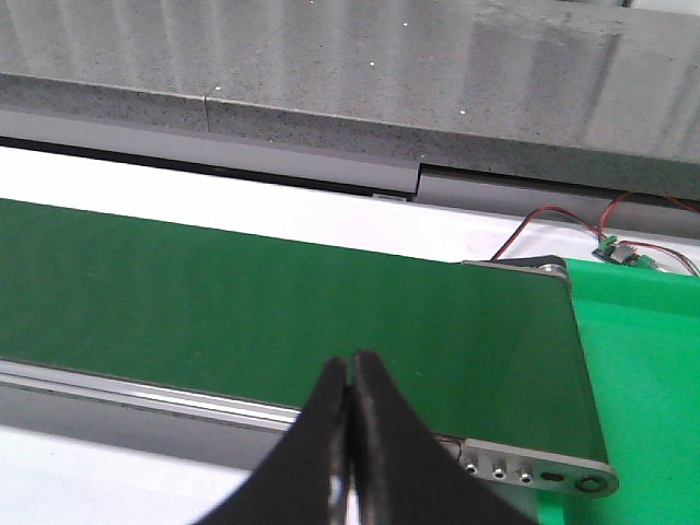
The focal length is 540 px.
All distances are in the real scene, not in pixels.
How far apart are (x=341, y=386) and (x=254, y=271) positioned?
0.30 meters

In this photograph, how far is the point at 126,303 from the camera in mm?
353

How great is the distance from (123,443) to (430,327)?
21.0 cm

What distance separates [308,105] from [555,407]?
37.6 cm

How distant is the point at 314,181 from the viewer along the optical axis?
61.0 cm

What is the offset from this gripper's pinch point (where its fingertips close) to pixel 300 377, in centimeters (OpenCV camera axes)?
(-3.0, 4.3, 19.7)

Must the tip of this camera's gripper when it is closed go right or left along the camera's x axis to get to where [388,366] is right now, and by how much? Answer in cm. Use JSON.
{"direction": "right", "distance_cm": 2.2}

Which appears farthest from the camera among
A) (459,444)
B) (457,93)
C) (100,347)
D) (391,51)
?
(391,51)

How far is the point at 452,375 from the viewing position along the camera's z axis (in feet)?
1.05

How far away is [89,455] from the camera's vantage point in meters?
0.34

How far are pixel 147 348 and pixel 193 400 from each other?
46mm

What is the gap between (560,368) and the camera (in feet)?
1.08

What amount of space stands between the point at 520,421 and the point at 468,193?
0.33 metres

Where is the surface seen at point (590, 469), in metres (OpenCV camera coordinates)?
(0.124, 0.112, 0.277)

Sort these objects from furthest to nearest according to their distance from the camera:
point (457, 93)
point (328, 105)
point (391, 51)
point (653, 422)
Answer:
1. point (391, 51)
2. point (457, 93)
3. point (328, 105)
4. point (653, 422)

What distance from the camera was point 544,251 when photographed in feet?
1.75

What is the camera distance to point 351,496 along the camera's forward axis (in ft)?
0.65

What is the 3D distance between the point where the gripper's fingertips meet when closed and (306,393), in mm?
197

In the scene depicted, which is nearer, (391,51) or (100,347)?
(100,347)

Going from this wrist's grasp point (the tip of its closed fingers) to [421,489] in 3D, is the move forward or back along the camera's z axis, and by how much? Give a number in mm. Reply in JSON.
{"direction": "back", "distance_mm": 50}

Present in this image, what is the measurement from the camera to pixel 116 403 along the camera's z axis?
1.030ft

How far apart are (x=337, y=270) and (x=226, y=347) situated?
10.1 cm

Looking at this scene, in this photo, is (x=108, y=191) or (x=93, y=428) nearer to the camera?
(x=93, y=428)

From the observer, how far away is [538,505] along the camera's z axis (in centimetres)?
30.1

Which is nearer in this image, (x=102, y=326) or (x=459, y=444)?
(x=459, y=444)

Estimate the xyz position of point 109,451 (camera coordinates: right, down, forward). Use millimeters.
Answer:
(-150, 128, 346)

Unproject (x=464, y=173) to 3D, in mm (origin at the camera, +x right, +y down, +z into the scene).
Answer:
(127, -82, 579)
